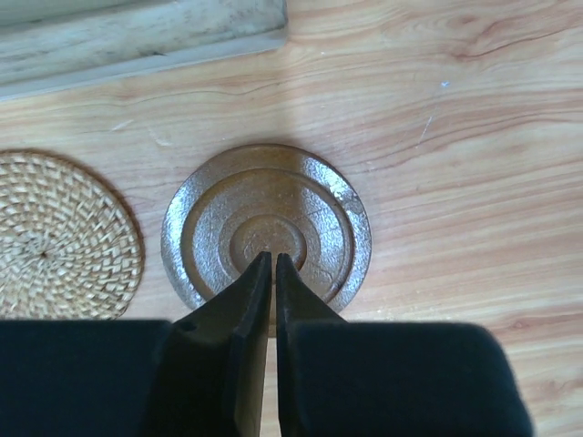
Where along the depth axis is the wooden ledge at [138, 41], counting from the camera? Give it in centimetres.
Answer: 11.2
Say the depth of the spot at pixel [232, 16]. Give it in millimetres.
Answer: 110
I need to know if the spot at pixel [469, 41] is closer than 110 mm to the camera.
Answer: No.
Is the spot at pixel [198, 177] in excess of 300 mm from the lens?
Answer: No.
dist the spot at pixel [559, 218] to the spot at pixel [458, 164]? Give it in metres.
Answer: 0.069
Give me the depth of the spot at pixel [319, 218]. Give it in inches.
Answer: 7.3
